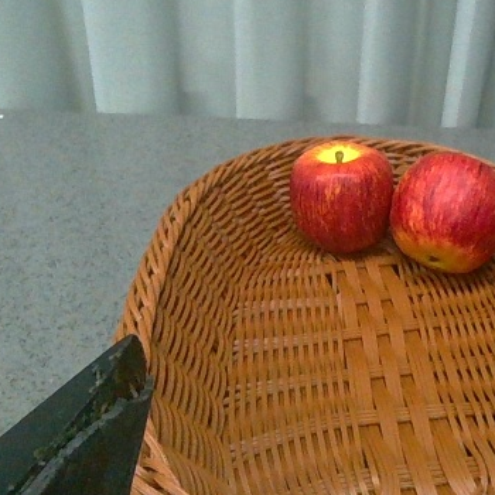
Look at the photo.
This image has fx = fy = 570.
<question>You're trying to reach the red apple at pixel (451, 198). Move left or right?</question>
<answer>right</answer>
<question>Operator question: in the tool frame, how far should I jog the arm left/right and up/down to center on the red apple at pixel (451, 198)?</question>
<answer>right by 6.6cm and down by 7.8cm</answer>
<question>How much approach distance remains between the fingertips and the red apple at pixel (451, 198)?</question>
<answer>around 20.6cm</answer>
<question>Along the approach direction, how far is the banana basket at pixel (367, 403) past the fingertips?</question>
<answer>around 11.5cm</answer>
